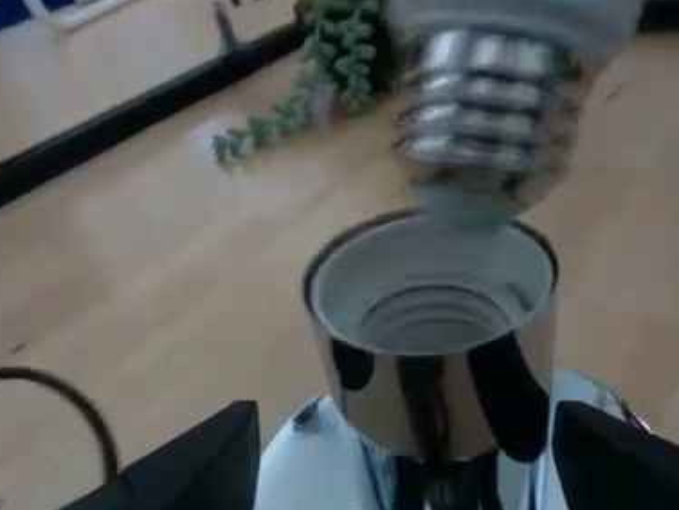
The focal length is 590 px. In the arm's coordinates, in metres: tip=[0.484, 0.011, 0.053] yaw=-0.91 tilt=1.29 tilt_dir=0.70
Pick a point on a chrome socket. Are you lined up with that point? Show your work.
Chrome socket: pixel (436, 382)
Going straight down, the gripper lands at: (406, 426)
Error right in the image ≈ 0.005 m
Error up in the image ≈ -0.015 m, ignoring height (the point only appears above the landing spot because of the viewpoint)
Image right, in the arm's axes = (cos(yaw), sin(yaw)) = (cos(-0.91), sin(-0.91)) = (0.614, -0.790)
Image up, in the arm's axes = (-sin(yaw), cos(yaw)) = (0.790, 0.614)
Move = error right · image right + error up · image up = 0.005 · (0.614, -0.790) + (-0.015) · (0.790, 0.614) = (-0.009, -0.013) m
New position = tip + move = (0.484, 0.011) + (-0.009, -0.013) = (0.475, -0.002) m
Distance to move = √((-0.009)² + (-0.013)²) = 0.016 m
Lined up (within 0.02 m)? 0.016 < 0.02, so yes
